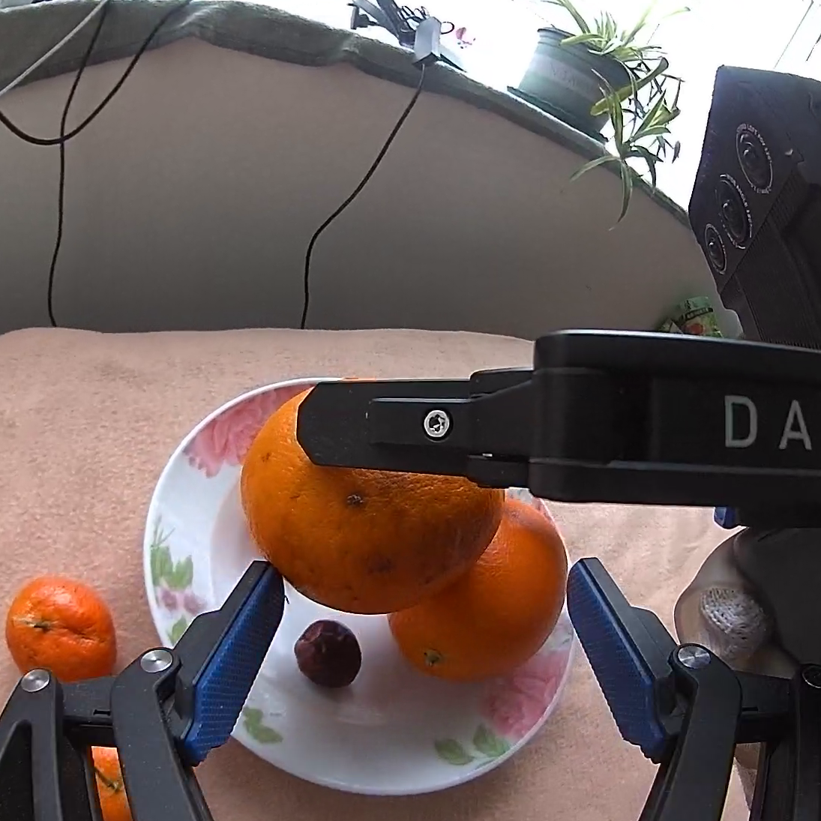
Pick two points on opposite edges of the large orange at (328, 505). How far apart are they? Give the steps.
True size ~ 6.3 cm
Opposite edges: (244, 463), (462, 573)
Size in the image = sqrt((462 - 244)**2 + (573 - 463)**2) = 244 px
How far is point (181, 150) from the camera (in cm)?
25.6
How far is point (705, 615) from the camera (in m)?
0.095
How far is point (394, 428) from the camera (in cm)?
8.6
